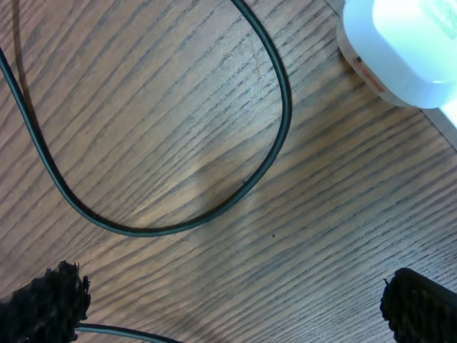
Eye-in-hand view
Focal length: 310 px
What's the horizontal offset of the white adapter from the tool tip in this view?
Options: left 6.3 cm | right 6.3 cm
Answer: right 6.3 cm
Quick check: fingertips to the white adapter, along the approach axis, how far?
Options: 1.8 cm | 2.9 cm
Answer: 2.9 cm
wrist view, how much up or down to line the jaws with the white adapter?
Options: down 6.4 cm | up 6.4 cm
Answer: up 6.4 cm
